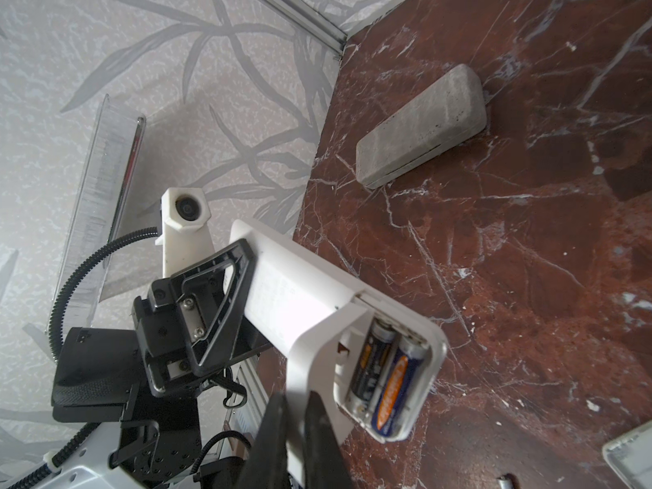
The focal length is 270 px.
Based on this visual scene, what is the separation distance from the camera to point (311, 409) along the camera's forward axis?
8.1 cm

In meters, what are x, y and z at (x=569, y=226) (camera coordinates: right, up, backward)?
(0.189, 0.013, -0.243)

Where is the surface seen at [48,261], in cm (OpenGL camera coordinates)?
(-50.7, -2.8, -44.1)

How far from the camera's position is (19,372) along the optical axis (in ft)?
1.471

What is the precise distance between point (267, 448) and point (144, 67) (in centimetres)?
61.9

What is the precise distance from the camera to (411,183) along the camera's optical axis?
0.375 m

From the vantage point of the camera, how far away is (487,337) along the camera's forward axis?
0.887ft

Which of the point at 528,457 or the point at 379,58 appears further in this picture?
the point at 379,58

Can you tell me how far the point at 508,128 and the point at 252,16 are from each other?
0.527 metres

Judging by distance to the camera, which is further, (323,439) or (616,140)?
(616,140)

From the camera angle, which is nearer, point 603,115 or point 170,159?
point 603,115

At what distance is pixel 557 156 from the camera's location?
259 millimetres

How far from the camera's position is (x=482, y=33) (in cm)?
33.9

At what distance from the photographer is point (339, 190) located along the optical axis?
1.639 feet

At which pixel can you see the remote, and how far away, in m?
(300, 296), 0.128 m

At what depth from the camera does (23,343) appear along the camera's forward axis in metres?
0.443

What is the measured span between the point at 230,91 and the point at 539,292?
586 millimetres

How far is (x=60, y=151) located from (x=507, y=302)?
66.8 cm
